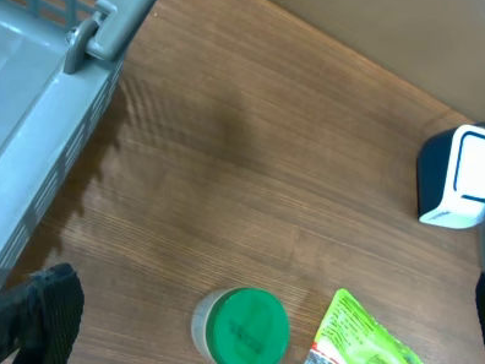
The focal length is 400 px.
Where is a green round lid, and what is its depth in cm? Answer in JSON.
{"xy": [249, 332], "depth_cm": 31.9}
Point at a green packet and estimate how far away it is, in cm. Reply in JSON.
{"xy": [352, 341], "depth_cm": 41.3}
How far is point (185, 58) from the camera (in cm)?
47.1
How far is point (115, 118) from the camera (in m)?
0.416
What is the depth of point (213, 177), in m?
0.437
